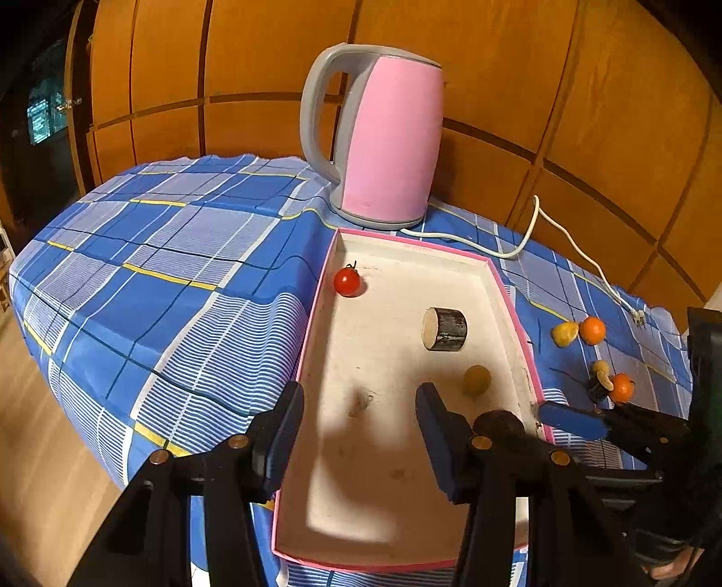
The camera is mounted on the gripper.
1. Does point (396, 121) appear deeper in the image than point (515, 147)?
no
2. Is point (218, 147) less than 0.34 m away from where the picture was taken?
no
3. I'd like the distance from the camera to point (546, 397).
0.196 m
